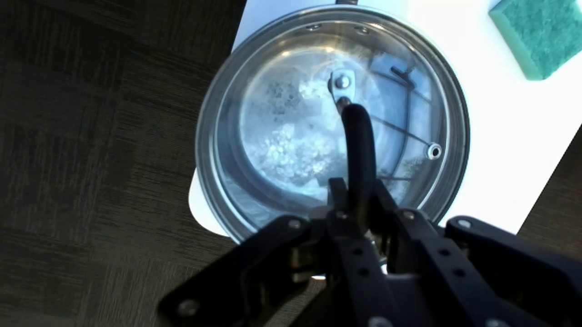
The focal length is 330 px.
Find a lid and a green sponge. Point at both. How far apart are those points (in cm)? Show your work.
Lid: at (374, 59), depth ≈ 21.6 cm
Green sponge: at (538, 24), depth ≈ 29.7 cm
Difference across the image ≈ 17.4 cm
Depth difference = 29.7 − 21.6 = 8.1 cm
Straight-line distance = √(difference across the image² + depth difference²) = √(17.4² + 8.1²) = 19.2 cm
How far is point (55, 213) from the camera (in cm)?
92.0
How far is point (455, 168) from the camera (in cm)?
21.9
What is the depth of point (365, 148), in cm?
14.9
